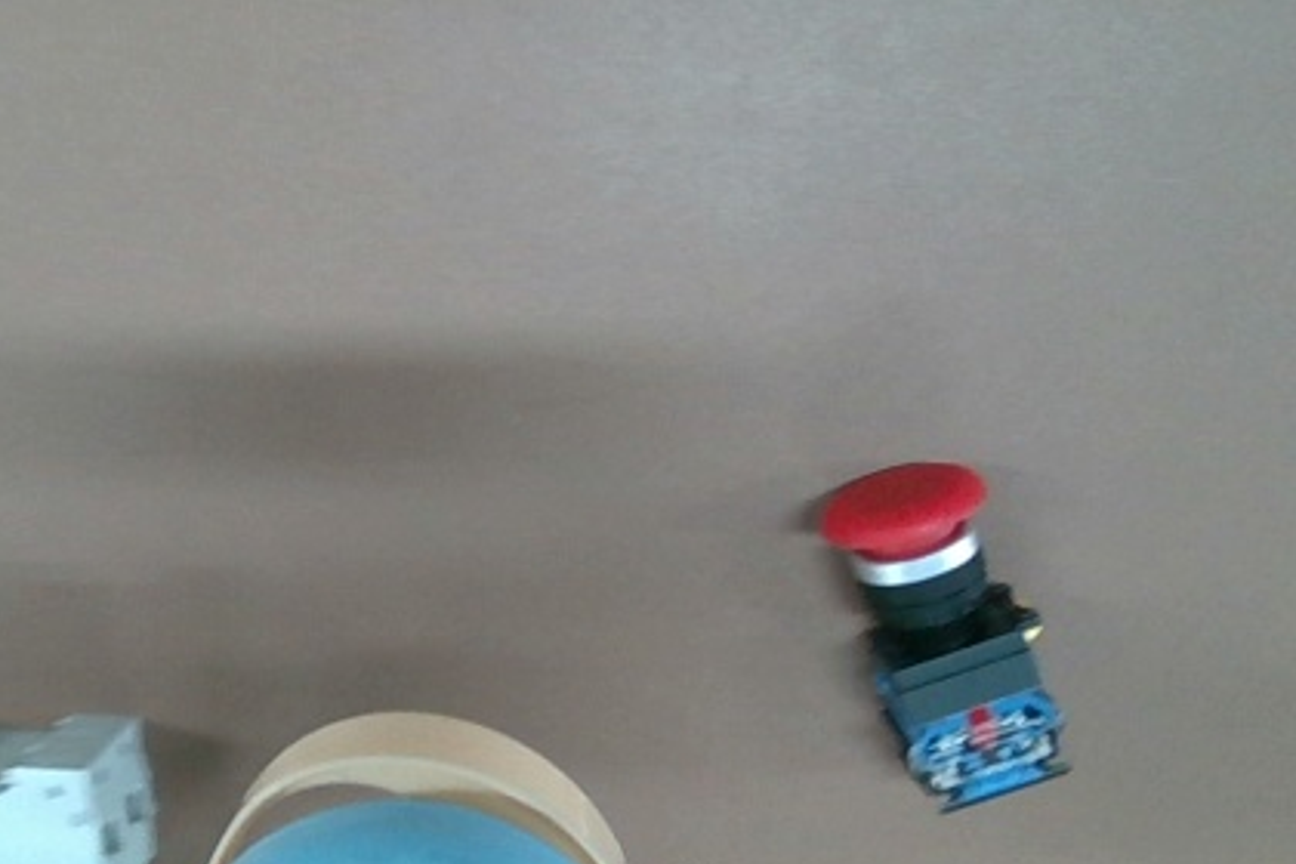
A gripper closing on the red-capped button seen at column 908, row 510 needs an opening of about 3 cm.
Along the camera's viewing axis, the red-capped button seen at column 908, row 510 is 27 cm out.
